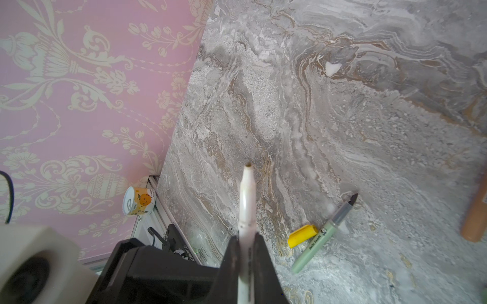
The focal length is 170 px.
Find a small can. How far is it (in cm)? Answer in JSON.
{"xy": [139, 198], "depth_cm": 48.9}
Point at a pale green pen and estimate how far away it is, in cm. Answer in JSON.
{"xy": [328, 229], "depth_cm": 19.7}
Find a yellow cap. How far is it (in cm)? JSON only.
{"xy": [308, 230], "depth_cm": 21.2}
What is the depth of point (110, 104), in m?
0.443
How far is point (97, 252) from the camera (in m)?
0.559
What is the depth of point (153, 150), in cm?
55.8
